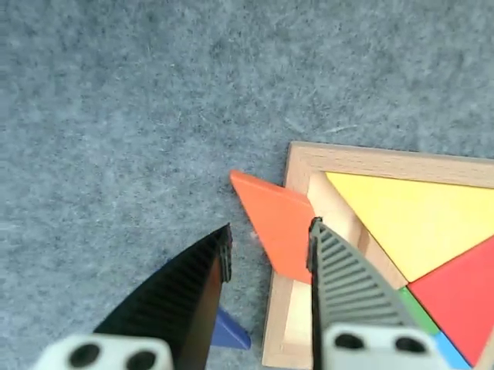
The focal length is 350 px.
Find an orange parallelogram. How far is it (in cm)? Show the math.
Position in the image: (282, 223)
Edge pixels: (256, 233), (311, 206)
Span in pixels = √((311 − 256)² + (233 − 206)²) = 61 px
Real span ≈ 2.7 cm
Distance = focal length × real span ÷ span in pixels = 350 × 2.7 ÷ 61 = 15.5 cm
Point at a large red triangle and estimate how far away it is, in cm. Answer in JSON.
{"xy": [463, 297], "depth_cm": 16.4}
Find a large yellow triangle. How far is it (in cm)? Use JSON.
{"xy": [409, 220], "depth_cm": 14.9}
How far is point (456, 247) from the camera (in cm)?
15.3
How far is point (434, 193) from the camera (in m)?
0.145
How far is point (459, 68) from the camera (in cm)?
13.5
